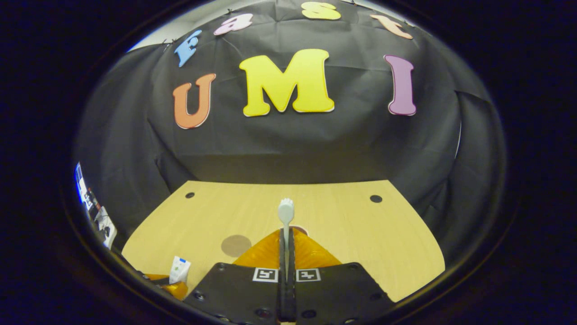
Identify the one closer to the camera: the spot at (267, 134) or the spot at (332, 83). That would be the spot at (332, 83).
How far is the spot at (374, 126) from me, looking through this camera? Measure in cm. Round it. Looks like 46 centimeters.
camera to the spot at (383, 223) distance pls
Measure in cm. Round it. The spot at (383, 223) sits about 37 centimeters away.
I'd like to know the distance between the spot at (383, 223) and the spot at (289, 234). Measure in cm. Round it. About 41 centimeters apart.
